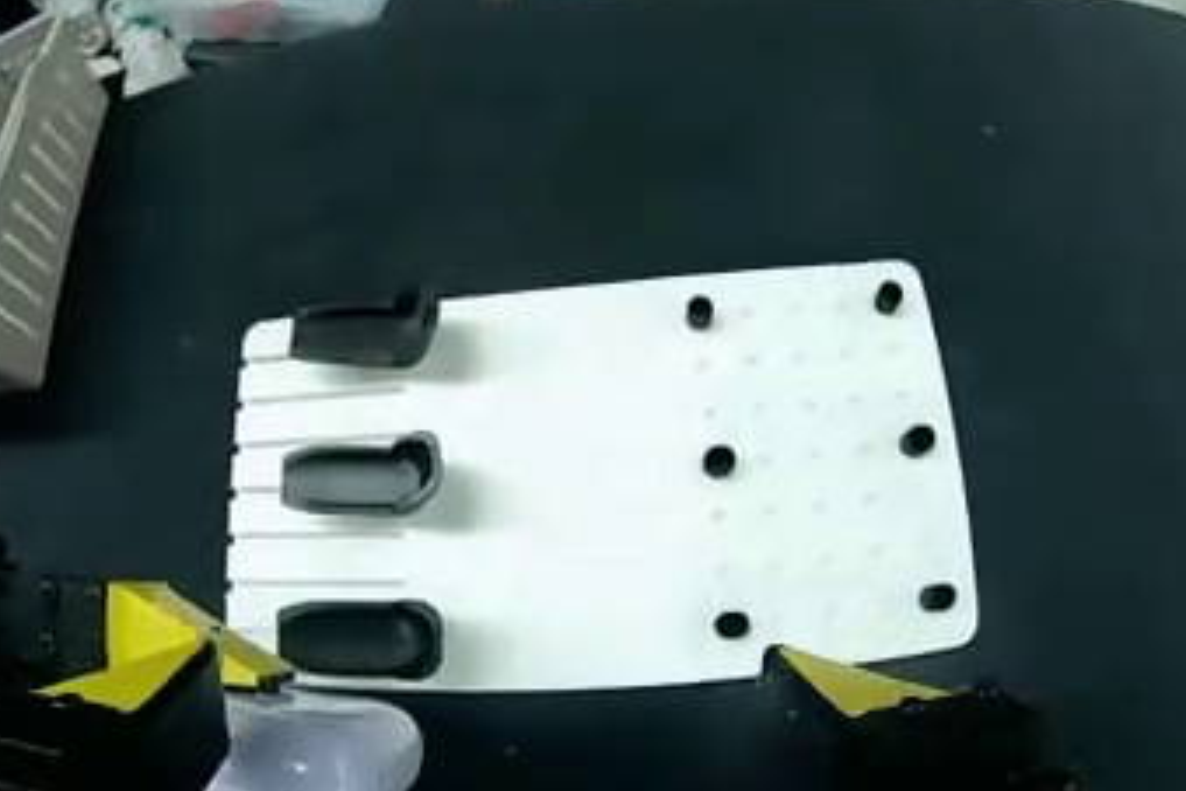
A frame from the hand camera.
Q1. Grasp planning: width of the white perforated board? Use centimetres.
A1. Approx. 15.6 cm.

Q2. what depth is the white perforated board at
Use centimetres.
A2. Approx. 26.6 cm.

